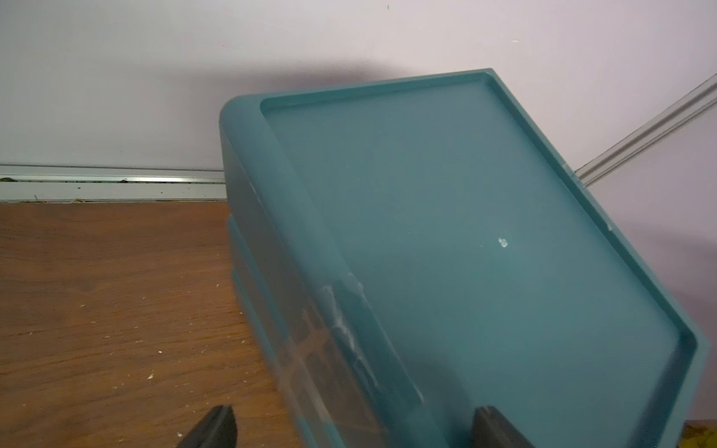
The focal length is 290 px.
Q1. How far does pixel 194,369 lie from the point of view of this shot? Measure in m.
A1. 0.259

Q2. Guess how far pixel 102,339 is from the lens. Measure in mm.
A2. 249

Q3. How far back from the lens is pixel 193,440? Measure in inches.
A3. 2.8

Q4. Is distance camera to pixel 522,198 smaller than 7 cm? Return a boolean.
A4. False

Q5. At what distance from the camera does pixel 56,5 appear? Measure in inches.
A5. 7.8

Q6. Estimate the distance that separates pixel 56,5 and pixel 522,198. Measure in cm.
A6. 31.6

